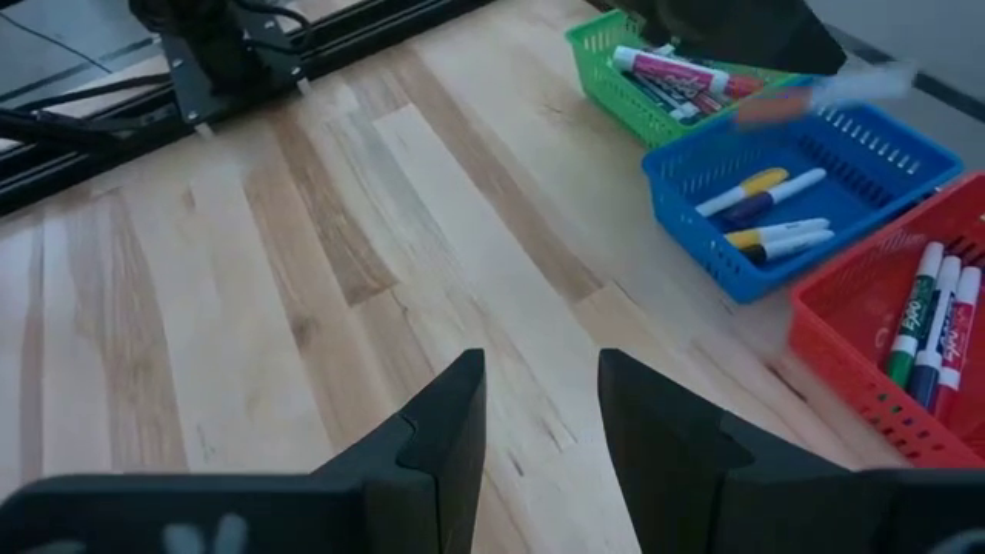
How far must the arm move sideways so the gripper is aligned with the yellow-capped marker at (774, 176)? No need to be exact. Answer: Just about 192 mm to the right.
